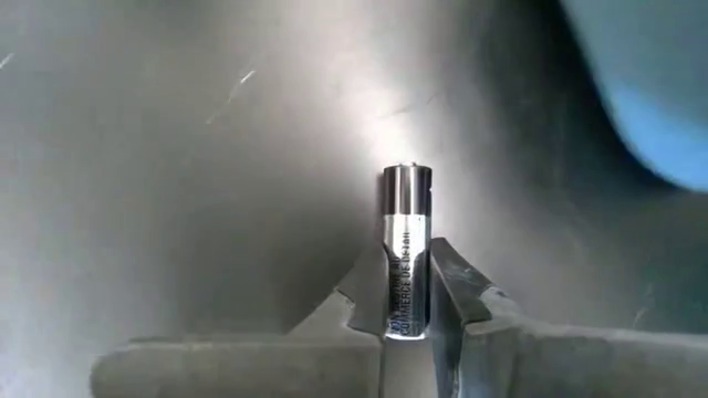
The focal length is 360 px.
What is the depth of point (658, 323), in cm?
10.5
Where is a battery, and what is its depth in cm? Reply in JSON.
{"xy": [406, 177], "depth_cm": 9.7}
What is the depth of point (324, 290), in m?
0.102
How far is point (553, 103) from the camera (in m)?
0.106
